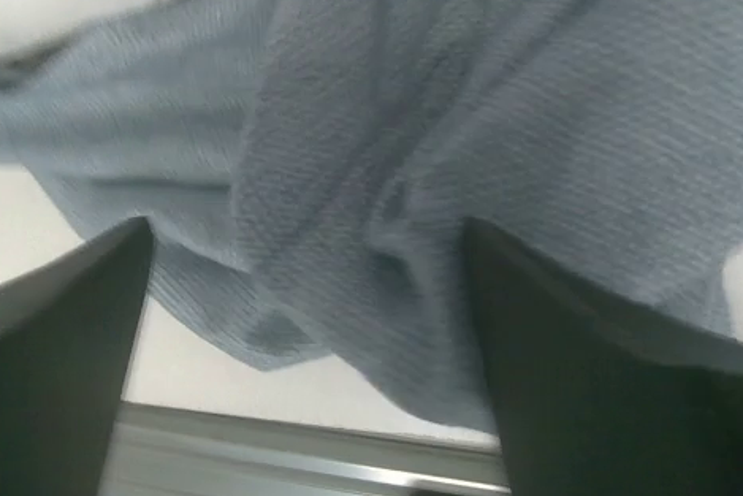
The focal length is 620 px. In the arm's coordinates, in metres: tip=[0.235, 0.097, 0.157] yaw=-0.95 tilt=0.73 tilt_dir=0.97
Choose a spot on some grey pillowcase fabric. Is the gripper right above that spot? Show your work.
Grey pillowcase fabric: at (575, 137)
Going straight down, the gripper lands at: (393, 135)
Gap right in the picture ≈ 0.063 m
Gap up in the picture ≈ 0.023 m
Picture right, in the arm's axes = (cos(yaw), sin(yaw)) = (cos(-0.95), sin(-0.95)) = (0.582, -0.813)
Picture up, in the arm's axes = (-sin(yaw), cos(yaw)) = (0.813, 0.582)
Move = gap right × picture right + gap up × picture up = 0.063 × (0.582, -0.813) + 0.023 × (0.813, 0.582) = (0.055, -0.038) m
New position = tip + move = (0.235, 0.097) + (0.055, -0.038) = (0.290, 0.059) m
Length of the move = √(0.055² + (-0.038)²) = 0.067 m
Lined up (within 0.02 m)? 0.067 ≥ 0.02, so no
